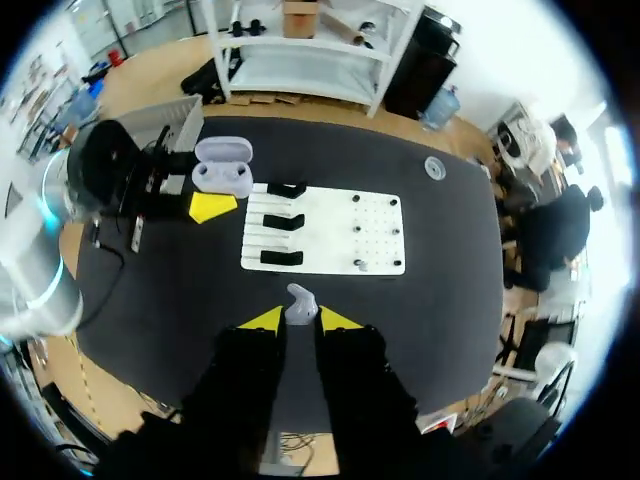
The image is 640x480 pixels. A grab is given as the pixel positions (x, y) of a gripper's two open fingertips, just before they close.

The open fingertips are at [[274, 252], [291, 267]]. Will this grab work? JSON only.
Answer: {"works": false, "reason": "too_narrow"}

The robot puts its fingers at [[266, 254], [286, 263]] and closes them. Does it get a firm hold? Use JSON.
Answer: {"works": false, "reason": "too_narrow"}

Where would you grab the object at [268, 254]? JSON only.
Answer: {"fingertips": [[280, 271], [282, 247]]}

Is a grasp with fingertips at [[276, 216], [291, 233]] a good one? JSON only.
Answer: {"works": false, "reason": "finger_hits_object"}

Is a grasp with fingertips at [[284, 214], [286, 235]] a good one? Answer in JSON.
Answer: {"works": true}

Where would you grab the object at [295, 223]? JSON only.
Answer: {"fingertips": [[283, 236], [284, 213]]}

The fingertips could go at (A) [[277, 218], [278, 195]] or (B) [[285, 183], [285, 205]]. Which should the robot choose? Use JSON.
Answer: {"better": "B", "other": "finger_hits_object"}

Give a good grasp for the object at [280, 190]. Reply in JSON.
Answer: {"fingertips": [[286, 204], [287, 183]]}

